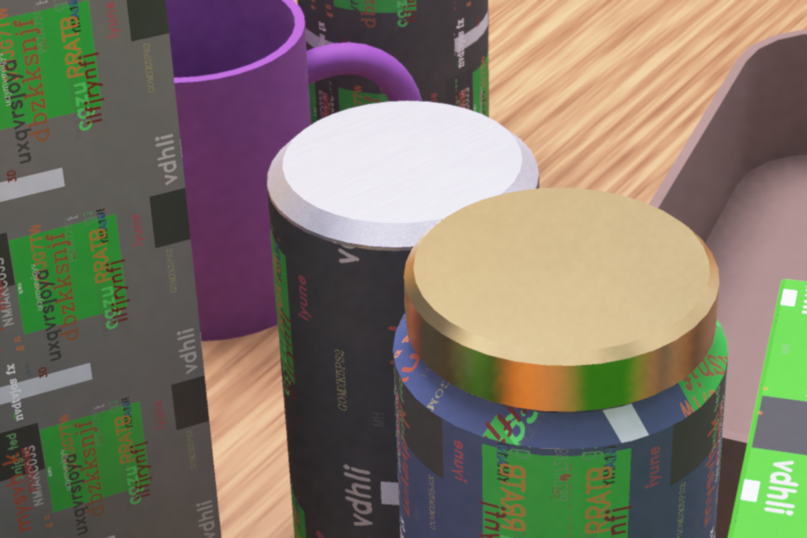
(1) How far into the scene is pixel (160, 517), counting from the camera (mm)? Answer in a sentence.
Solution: That's 480 millimeters.
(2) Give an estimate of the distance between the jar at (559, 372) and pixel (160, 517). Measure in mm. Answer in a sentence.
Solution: I'd say 135 millimeters.
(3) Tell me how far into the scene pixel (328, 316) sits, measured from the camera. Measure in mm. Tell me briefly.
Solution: Estimated at 482 millimeters.
